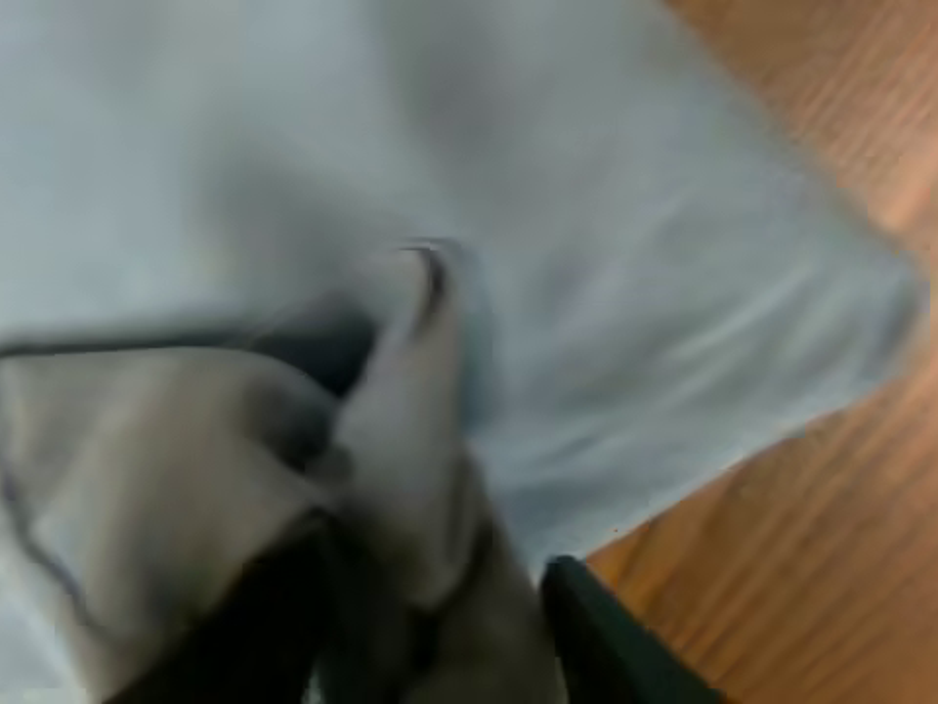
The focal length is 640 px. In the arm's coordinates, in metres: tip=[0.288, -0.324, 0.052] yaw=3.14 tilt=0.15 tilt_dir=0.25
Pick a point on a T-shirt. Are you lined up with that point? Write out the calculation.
T-shirt: pixel (587, 257)
Going straight down, the gripper lands at: (460, 405)
Gap right in the image ≈ 0.023 m
Gap up in the image ≈ 0.033 m
Image right, in the arm's axes = (cos(yaw), sin(yaw)) = (cos(3.14), sin(3.14)) = (-1.000, 0.002)
Image up, in the arm's axes = (-sin(yaw), cos(yaw)) = (-0.002, -1.000)
Move = gap right × image right + gap up × image up = 0.023 × (-1.000, 0.002) + 0.033 × (-0.002, -1.000) = (-0.023, -0.033) m
New position = tip + move = (0.288, -0.324) + (-0.023, -0.033) = (0.265, -0.357) m
Distance to move = √((-0.023)² + (-0.033)²) = 0.040 m
Lined up (within 0.02 m)? 0.040 ≥ 0.02, so no
